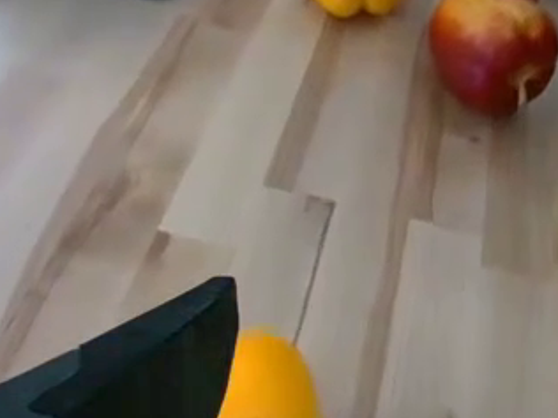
### The spot at (87, 291): more than 700 mm from the lens or not?
1) No
2) Yes
1)

### Depth-wise, which is further back, the spot at (433, 394) or the spot at (147, 210)?
1) the spot at (147, 210)
2) the spot at (433, 394)
1)

### More than 400 mm between the camera and the spot at (13, 344)?
1) No
2) Yes
1)

### Need depth of the spot at (258, 145) from the camera.
1) 555 mm
2) 356 mm
3) 228 mm
4) 867 mm
2)

